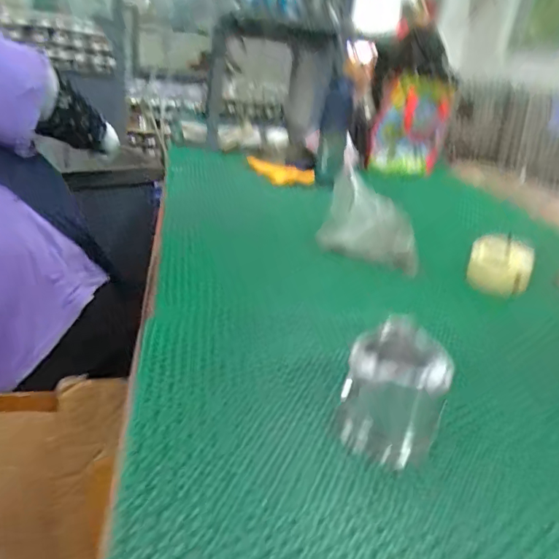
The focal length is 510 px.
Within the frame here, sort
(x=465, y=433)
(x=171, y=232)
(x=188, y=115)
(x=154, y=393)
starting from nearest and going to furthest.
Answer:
(x=154, y=393), (x=465, y=433), (x=171, y=232), (x=188, y=115)

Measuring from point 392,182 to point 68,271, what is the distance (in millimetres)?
999

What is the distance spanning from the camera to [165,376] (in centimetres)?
52.3

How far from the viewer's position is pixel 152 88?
2.177m

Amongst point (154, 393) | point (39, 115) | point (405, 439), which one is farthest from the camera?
point (39, 115)

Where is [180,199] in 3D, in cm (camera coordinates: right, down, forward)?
(-23.2, -18.8, 119.1)

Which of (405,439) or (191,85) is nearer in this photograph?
(405,439)

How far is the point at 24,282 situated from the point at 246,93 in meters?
1.547

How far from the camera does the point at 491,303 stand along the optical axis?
36.66 inches

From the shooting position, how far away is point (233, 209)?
1.281 metres

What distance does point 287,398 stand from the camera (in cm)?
50.4

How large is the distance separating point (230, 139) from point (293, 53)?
367mm

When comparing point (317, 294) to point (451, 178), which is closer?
point (317, 294)

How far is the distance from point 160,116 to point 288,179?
1031 millimetres

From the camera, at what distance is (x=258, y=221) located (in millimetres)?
1335

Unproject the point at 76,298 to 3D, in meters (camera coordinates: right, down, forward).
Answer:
(-0.367, 0.034, 0.914)

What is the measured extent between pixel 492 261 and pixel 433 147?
77.7 cm

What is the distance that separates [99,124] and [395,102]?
2.569 ft

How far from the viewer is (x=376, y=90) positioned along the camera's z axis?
1763 mm

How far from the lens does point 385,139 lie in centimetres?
143.3

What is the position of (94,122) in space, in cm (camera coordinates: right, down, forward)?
(-35.8, -30.4, 98.0)

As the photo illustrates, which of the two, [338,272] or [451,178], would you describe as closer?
[338,272]

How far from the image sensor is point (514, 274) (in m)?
0.820
